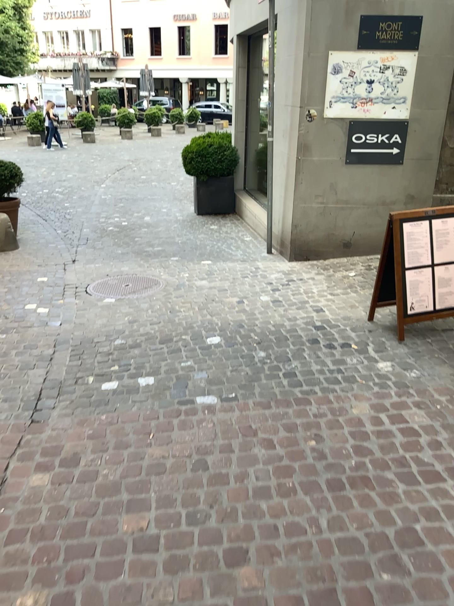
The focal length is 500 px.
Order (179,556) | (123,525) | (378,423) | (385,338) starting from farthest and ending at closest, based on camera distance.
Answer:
(385,338)
(378,423)
(123,525)
(179,556)

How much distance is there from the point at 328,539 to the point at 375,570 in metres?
0.19

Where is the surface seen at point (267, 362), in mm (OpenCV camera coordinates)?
(258, 413, 3166)

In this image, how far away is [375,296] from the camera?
3.62 m

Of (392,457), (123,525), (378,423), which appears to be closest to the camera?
(123,525)

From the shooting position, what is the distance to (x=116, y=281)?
15.6ft

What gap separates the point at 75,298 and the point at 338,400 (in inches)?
102

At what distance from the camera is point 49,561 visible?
5.84 ft

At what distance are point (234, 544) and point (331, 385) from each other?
1.25 meters

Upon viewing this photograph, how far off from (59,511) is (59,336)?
1788mm

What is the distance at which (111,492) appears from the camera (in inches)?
82.6

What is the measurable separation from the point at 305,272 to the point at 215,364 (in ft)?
6.59

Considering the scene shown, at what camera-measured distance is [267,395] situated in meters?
2.79

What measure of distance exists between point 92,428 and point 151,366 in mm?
688

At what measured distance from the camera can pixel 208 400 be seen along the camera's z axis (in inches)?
109

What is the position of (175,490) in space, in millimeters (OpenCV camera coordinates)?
(-213, 805, 2100)

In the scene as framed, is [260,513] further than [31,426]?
No

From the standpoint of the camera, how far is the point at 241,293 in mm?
4355

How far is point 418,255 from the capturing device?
340 centimetres

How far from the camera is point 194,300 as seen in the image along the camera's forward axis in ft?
13.9

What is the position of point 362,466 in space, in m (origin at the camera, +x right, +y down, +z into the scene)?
(0.59, 0.74, 2.19)

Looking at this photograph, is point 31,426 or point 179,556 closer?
point 179,556

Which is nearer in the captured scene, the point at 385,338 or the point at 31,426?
the point at 31,426
